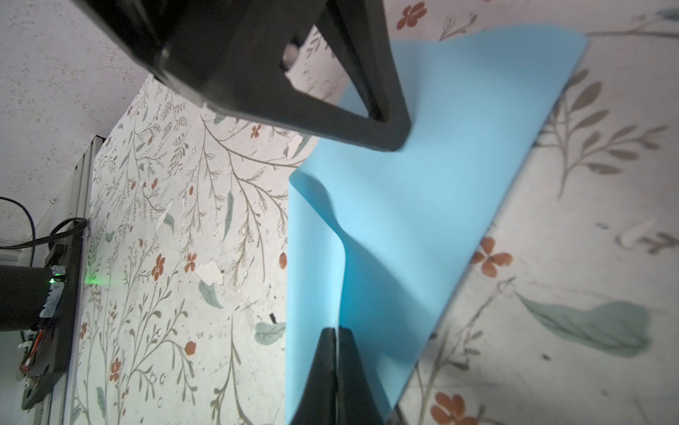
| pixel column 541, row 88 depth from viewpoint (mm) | 88 |
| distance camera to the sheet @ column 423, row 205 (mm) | 98 |
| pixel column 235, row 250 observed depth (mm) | 153 |
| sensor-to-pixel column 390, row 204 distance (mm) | 105 |
